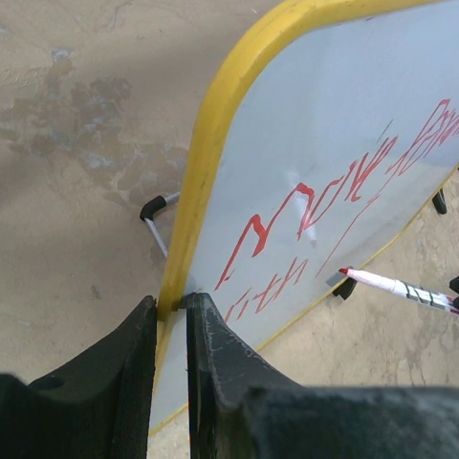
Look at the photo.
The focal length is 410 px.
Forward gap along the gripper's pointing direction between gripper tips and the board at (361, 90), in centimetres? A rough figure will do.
3
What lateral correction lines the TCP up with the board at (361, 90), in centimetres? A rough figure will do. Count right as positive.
6
